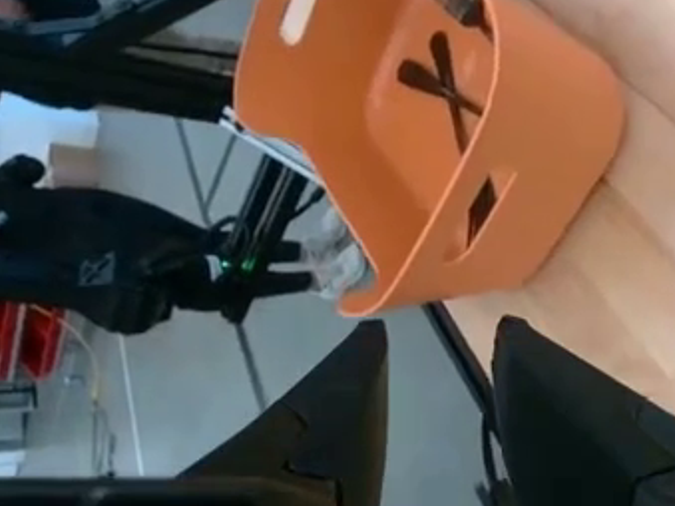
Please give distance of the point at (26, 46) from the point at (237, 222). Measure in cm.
Approximately 31.7 centimeters.

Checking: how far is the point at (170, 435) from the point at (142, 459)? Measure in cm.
Approximately 46.5 centimeters.

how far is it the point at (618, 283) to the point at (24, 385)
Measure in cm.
Approximately 570.4 centimeters.

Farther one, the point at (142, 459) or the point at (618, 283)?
The point at (142, 459).

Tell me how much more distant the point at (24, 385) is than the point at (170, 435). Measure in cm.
Approximately 177.5 centimeters.

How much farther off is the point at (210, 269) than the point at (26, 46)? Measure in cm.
Approximately 27.1 centimeters.

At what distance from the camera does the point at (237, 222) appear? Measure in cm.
Approximately 75.0 centimeters.

